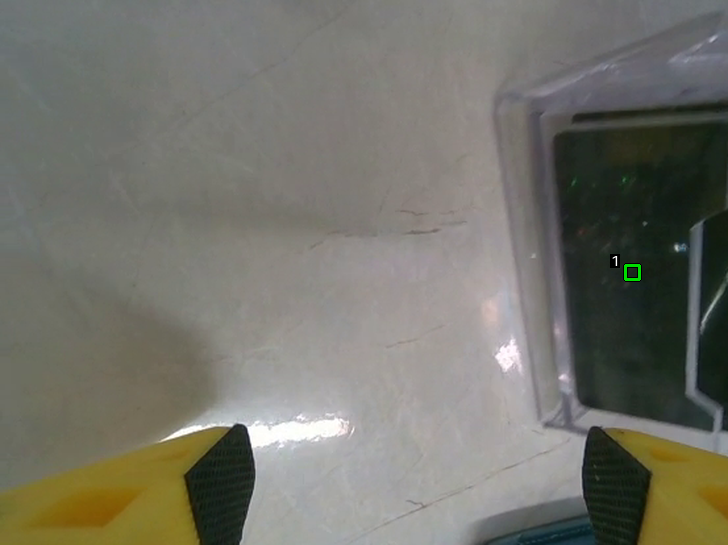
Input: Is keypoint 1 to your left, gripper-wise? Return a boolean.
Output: false
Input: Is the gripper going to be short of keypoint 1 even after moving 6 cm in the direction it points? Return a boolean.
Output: false
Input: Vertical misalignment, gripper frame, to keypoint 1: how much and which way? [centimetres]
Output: up by 1.6 cm
